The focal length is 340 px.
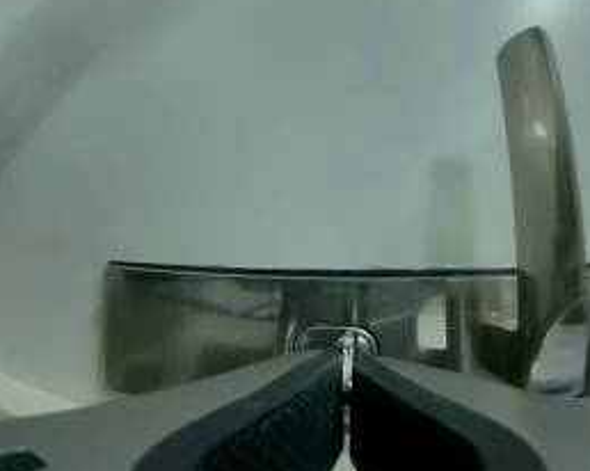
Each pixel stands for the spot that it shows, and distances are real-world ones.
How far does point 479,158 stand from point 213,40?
7.10 inches

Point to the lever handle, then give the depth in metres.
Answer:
(536, 177), 0.096 metres

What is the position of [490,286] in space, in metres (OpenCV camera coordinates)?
(0.093, 0.027, 0.151)

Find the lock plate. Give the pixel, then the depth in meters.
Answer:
(181, 318), 0.177 meters

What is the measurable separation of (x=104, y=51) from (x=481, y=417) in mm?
292

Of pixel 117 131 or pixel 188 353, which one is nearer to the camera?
pixel 188 353

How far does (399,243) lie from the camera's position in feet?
0.54

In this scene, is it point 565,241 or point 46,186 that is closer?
point 565,241

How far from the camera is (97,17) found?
0.749ft

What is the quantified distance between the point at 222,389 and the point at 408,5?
22.7cm

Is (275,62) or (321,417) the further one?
(275,62)

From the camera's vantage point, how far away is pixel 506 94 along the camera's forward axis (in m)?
0.11

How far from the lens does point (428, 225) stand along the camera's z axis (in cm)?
16.4

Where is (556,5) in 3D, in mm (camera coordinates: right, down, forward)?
(177, -158, 162)

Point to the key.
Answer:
(351, 344)

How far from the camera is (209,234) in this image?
0.606 ft

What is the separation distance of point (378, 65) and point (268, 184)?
0.09 m

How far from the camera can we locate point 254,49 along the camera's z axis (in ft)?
0.65

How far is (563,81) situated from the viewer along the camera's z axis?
15.7 cm

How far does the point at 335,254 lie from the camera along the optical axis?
171mm
